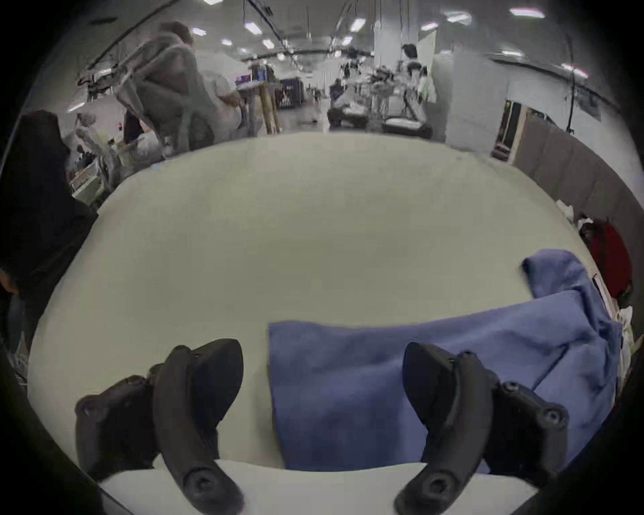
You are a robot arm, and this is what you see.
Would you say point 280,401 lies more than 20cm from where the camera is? Nope
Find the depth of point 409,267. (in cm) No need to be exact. Somewhere near 17cm.
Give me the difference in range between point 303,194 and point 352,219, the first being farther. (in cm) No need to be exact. Roughly 4cm.
